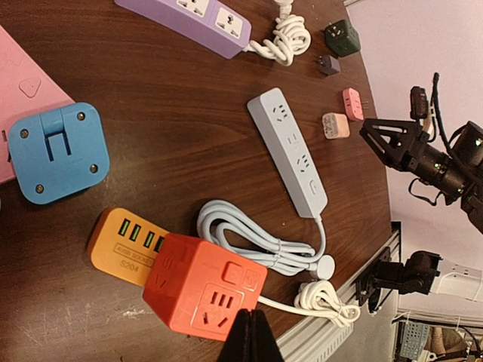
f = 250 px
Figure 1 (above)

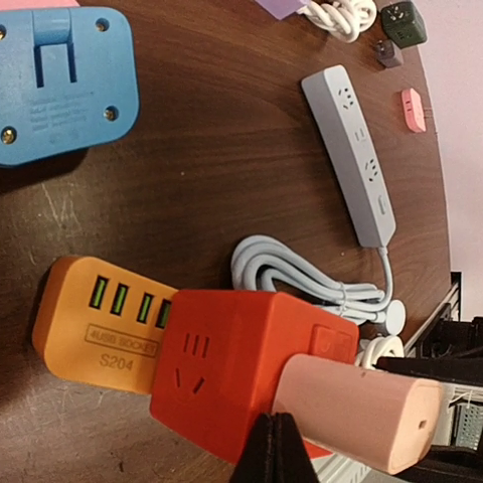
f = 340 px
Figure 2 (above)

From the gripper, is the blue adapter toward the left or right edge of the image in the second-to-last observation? left
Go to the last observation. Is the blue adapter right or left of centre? left
